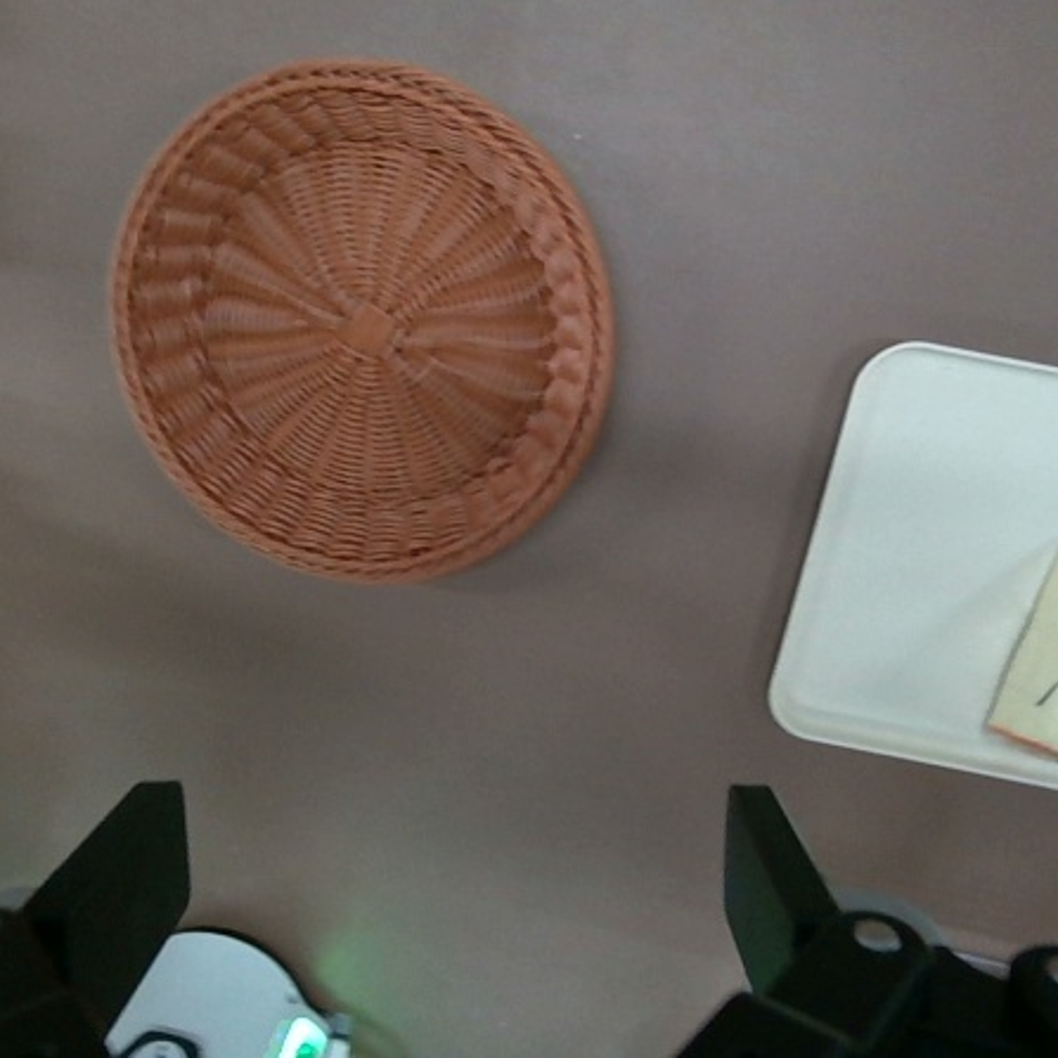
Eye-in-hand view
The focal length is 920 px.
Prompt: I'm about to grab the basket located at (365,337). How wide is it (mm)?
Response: approx. 287 mm

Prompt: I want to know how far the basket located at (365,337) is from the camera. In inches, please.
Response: approx. 22.1 in

